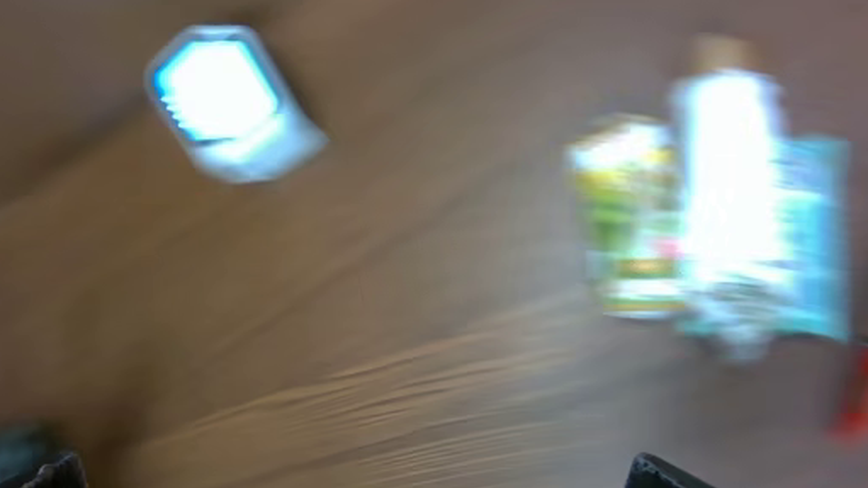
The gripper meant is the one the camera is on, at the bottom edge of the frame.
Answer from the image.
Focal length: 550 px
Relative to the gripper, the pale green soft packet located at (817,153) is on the right.
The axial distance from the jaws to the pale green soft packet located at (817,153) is 12 inches.
